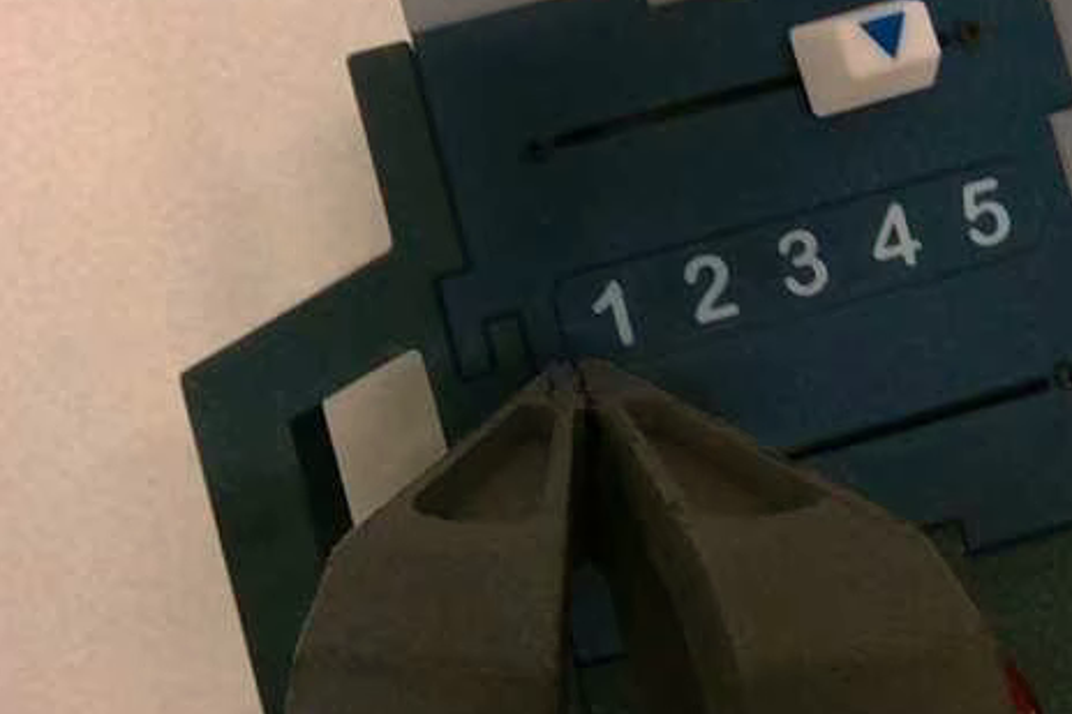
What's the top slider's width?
0.019 m
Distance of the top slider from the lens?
0.141 m
